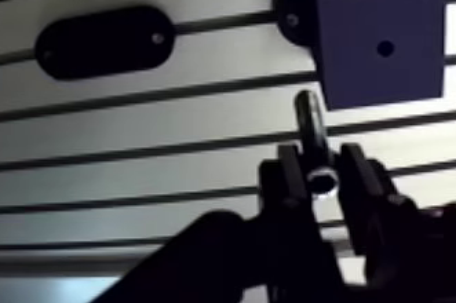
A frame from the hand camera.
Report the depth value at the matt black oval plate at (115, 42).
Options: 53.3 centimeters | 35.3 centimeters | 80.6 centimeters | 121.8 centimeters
35.3 centimeters
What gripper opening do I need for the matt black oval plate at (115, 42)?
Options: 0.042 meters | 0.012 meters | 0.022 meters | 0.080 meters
0.042 meters
